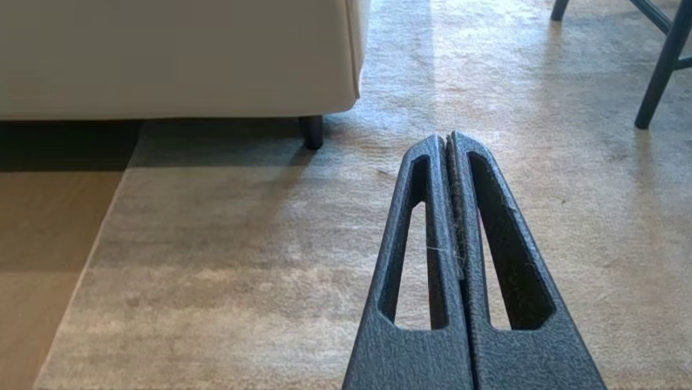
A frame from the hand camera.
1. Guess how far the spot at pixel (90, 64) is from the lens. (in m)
0.843 metres
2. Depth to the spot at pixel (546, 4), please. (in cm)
126.0 centimetres
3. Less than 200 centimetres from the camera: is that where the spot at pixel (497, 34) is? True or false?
True
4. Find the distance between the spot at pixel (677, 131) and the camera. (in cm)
98.2 centimetres
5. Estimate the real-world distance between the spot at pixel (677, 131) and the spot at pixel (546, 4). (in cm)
45.5 centimetres
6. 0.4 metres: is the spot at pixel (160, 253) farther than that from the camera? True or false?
True
